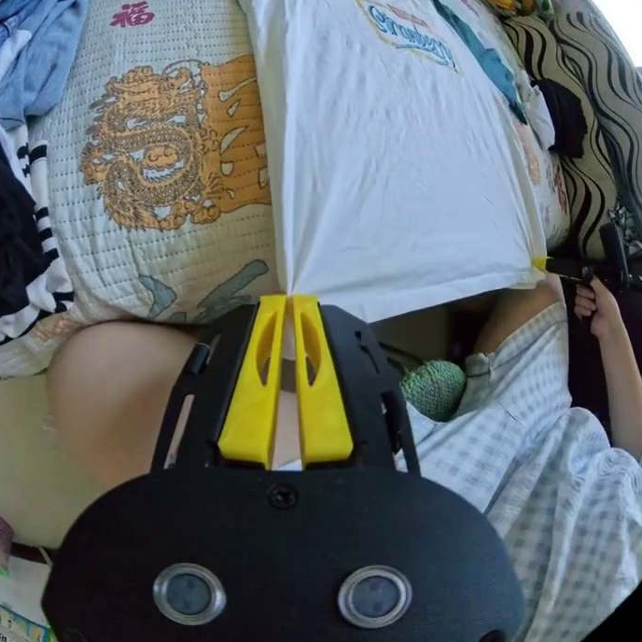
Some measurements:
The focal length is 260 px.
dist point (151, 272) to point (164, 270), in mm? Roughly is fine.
12 millimeters
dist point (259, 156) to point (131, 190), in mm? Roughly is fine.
120 millimeters
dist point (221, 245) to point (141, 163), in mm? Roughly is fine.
105 millimeters
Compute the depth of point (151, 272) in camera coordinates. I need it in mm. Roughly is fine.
192 millimeters
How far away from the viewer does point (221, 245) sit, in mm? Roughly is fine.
215 millimeters
